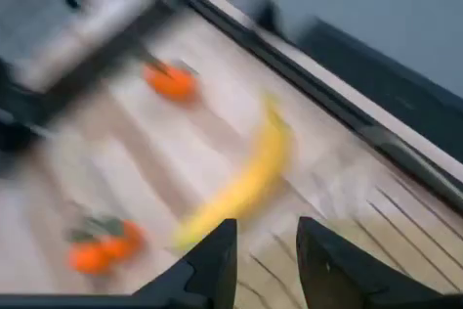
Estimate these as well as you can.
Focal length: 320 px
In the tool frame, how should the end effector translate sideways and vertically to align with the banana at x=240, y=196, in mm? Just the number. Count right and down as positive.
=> [-4, 82]
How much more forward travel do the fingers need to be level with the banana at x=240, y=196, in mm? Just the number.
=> 214
